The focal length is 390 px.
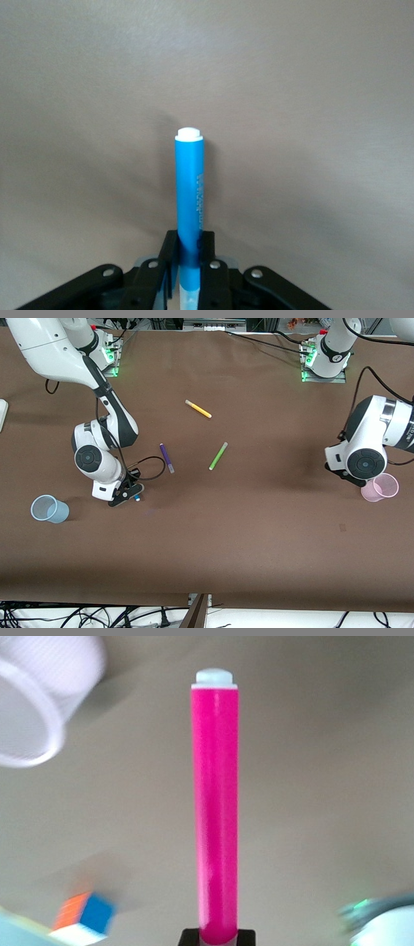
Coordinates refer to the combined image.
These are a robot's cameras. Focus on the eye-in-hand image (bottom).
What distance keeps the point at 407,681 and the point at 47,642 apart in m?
0.271

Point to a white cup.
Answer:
[10, 679]

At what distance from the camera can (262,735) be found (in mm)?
362

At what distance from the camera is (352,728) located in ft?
1.114

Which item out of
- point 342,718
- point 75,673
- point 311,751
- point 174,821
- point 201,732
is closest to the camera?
point 201,732

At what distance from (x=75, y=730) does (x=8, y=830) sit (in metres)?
0.235

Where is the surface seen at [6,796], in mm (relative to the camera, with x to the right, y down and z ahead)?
(-245, 8, 492)

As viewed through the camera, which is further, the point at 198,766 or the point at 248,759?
the point at 248,759

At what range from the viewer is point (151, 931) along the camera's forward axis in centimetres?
73.3

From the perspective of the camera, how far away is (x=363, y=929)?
585mm

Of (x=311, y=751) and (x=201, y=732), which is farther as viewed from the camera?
(x=311, y=751)

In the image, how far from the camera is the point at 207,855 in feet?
0.450

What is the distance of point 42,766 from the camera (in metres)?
0.441

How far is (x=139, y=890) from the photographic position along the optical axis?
0.620 meters

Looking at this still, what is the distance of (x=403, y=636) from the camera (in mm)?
275

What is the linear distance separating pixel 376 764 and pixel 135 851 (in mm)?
334

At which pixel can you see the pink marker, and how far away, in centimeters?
[216, 822], 13.2 centimeters

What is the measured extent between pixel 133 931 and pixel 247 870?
1.089ft

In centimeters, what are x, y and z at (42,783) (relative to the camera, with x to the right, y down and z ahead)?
(-18.9, -0.9, 46.2)
